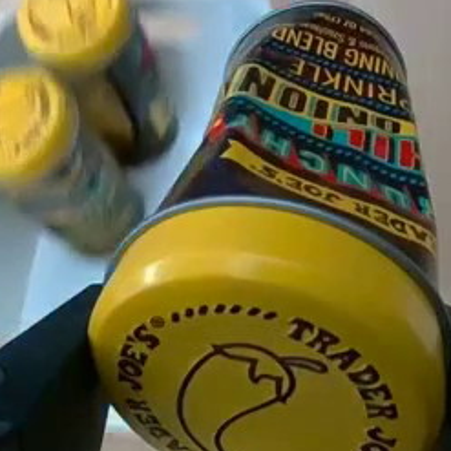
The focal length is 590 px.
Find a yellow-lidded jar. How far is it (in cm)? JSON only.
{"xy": [293, 272], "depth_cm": 6.5}
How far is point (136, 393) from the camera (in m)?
0.08
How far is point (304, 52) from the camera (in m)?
0.11
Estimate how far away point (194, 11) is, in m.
0.28
